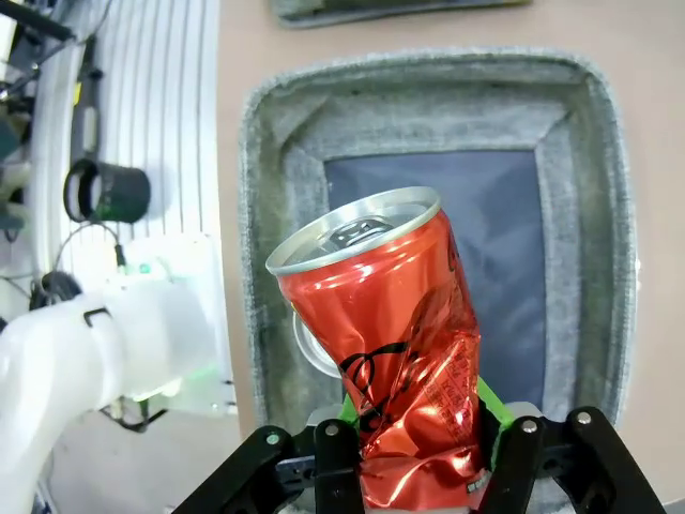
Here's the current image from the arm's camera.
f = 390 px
- depth from camera for the point at (245, 214)
- 22.6 cm.
- depth from camera for the red can at (401, 353)
- 10.0 cm.
- depth from camera for the point at (176, 452)
- 130.0 cm.
